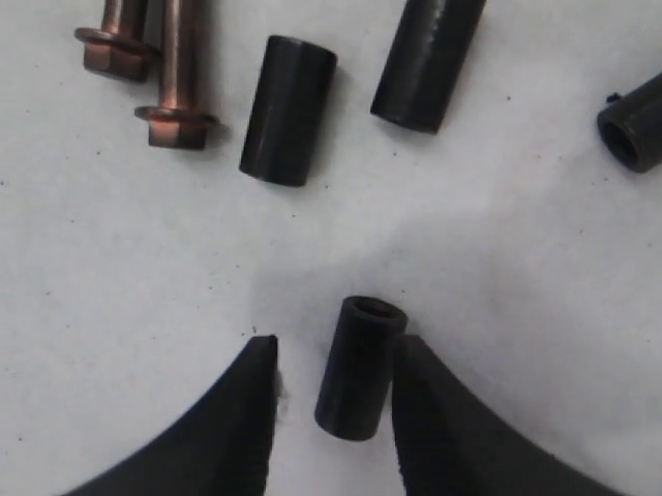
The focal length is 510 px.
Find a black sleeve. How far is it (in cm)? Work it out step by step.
Position in the image: (359, 367)
Endpoints: (340, 438), (378, 299)
Size in the image = √((378 - 340)² + (438 - 299)²) = 144 px
Physical size ≈ 3.8 cm
Distance from the camera = focal length · physical size / size in the image = 510 · 3.8 / 144 = 13.5 cm
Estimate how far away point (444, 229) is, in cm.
14.2
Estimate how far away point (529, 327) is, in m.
0.145
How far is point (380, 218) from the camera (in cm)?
14.3
